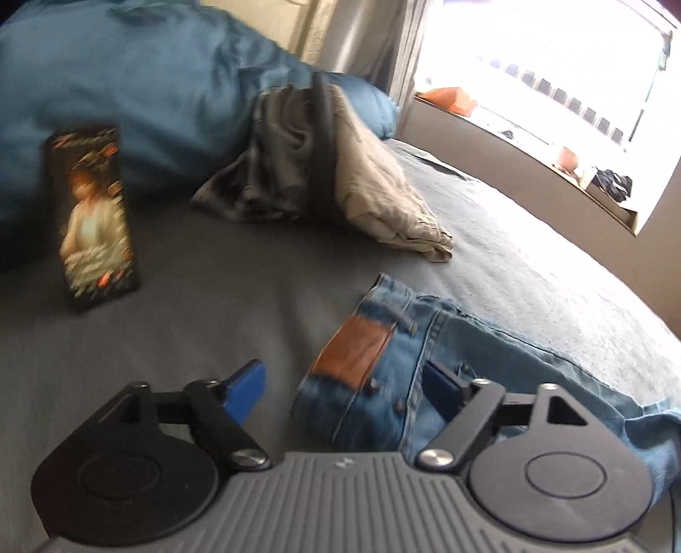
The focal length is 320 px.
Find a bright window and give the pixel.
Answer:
(554,64)

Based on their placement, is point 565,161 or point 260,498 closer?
point 260,498

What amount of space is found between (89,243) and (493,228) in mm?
672

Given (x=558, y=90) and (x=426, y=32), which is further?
(x=558, y=90)

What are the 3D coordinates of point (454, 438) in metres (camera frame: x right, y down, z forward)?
(0.027, 0.035, 0.066)

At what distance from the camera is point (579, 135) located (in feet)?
5.043

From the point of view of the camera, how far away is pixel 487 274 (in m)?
0.448

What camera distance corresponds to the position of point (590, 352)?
1.248 ft

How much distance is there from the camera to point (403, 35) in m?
1.158

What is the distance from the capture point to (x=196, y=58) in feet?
1.004

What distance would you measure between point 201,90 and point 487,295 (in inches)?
18.43

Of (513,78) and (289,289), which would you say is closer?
(289,289)

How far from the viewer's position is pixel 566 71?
137.2cm

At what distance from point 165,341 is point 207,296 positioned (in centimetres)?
6.1

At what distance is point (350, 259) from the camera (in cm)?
36.9

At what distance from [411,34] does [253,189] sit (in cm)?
148.5

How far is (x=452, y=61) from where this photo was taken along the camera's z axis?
5.844 feet

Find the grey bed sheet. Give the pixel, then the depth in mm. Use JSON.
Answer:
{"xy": [192, 323], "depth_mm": 243}

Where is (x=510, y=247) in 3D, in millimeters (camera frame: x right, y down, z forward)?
(328, -84, 559)

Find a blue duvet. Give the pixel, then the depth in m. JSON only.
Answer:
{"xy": [128, 84], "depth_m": 0.224}
